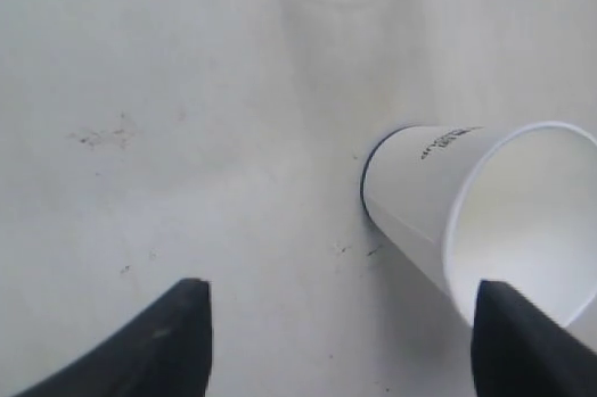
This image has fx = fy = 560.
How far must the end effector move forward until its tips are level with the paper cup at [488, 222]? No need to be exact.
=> Estimated 13 centimeters.
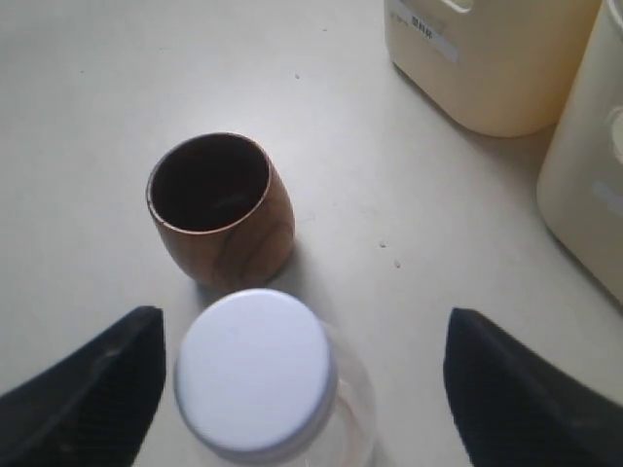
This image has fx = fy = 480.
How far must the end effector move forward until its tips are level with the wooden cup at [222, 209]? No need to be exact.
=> Estimated 18 centimeters.
